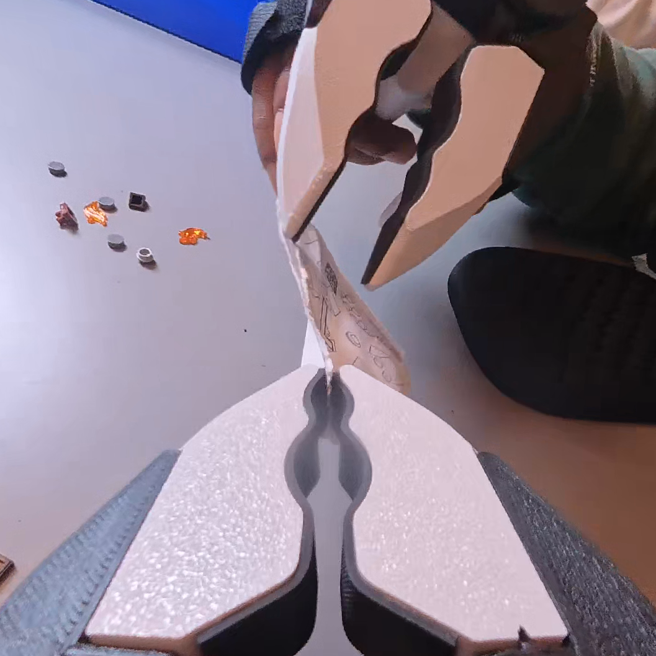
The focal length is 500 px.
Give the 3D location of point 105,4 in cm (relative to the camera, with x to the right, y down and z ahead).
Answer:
(-17.6, -24.8, 44.8)

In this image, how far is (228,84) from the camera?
420 mm

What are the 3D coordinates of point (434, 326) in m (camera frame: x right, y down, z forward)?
(0.061, 0.003, 0.290)

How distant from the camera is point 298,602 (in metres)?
0.065

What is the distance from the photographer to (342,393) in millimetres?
114

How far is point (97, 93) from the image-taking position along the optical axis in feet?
1.172

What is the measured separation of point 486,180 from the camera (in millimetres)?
168

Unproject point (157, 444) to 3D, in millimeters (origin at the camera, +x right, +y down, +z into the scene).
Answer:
(-67, 48, 192)

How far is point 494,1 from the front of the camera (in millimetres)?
182

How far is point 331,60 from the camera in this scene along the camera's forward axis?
156 mm

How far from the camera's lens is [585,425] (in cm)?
26.8

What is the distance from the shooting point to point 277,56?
183mm

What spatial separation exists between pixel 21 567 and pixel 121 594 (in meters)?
0.118
